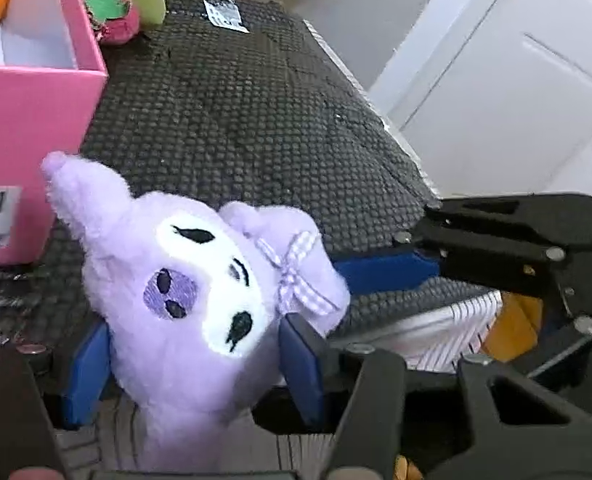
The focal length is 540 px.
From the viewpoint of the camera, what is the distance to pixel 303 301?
181 mm

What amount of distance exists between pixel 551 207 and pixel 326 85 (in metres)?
0.319

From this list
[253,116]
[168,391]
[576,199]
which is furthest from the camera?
[253,116]

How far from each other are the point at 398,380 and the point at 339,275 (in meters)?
0.108

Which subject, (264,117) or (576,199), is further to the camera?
(264,117)

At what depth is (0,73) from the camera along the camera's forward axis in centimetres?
13.6

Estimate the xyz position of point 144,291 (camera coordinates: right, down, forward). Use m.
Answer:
(-0.042, 0.015, 0.147)

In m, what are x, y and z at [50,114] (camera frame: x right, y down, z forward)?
(-0.079, -0.040, 0.159)

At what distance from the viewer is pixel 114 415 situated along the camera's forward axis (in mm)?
199

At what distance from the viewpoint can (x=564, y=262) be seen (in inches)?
7.33

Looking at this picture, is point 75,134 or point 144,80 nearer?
point 75,134

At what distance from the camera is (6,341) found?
0.635ft

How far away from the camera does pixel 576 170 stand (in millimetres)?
1587

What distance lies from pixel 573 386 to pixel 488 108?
1.139 metres

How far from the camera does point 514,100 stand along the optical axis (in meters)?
1.183

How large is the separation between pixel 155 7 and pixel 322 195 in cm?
19.3

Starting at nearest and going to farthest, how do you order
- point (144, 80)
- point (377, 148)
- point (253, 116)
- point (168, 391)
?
point (168, 391)
point (144, 80)
point (253, 116)
point (377, 148)

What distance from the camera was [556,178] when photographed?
164.2 centimetres

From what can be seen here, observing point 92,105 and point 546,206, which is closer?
point 92,105

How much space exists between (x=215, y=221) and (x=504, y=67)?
1.072 metres

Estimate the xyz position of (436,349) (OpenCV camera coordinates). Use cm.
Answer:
(10.4, 7.9, 38.2)

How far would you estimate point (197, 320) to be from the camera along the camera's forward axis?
144mm

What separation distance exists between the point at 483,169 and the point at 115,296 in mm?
1373
